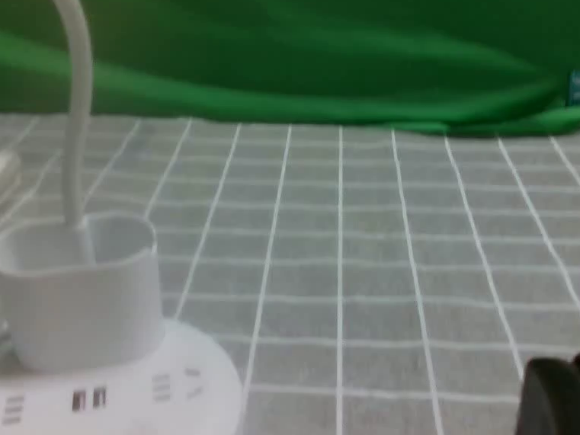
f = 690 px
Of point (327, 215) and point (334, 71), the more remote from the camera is point (334, 71).
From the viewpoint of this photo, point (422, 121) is 635 mm away.
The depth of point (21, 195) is 526 mm.
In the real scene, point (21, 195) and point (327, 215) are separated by 228 mm, point to point.
